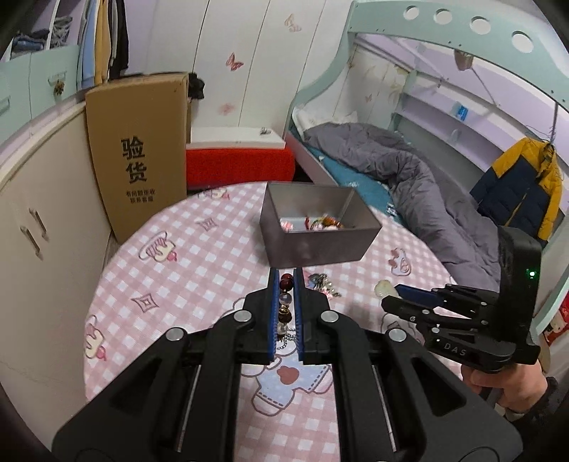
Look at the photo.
**Which is at a greater distance from the camera, the pink checked cloth at (199, 256) or the red stool at (238, 165)?
Options: the red stool | the pink checked cloth**
the red stool

**Determine the distance from the spot at (266, 95) to the spot at (148, 93).
Options: 0.53 meters | 0.28 meters | 1.02 meters | 1.95 meters**
1.02 meters

**Using depth, how far is the cardboard box at (139, 149) from the spot at (345, 108)?
Options: 1.64 meters | 0.77 meters | 1.12 meters**
1.64 meters

